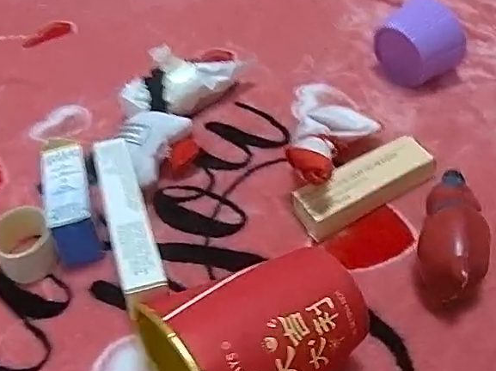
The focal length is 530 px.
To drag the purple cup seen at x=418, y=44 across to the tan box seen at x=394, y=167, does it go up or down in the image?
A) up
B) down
B
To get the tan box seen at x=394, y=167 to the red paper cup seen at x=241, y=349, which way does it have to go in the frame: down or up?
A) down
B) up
A
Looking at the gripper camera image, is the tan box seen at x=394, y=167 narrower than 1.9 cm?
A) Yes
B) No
B
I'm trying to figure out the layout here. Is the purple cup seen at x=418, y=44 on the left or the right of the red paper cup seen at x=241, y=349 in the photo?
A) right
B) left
A
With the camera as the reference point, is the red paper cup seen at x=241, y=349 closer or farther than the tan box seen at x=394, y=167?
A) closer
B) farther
A
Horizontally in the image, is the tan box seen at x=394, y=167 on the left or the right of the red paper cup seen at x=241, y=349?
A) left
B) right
B
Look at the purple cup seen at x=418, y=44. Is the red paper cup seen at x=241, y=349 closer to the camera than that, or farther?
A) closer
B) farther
A
